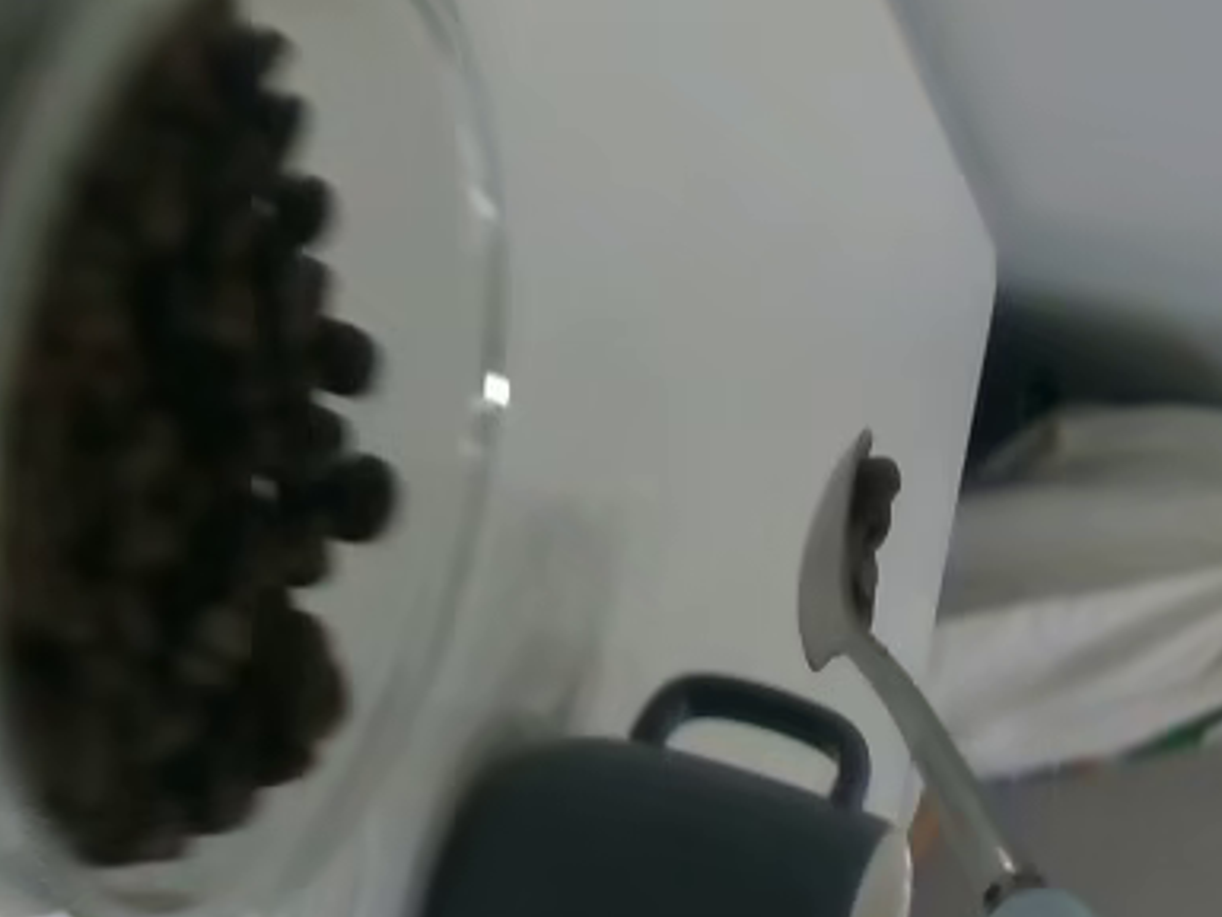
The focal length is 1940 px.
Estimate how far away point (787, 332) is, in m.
0.614
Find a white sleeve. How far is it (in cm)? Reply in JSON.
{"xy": [1172, 571], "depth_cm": 110.5}
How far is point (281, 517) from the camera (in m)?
0.169
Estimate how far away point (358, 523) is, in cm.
18.3
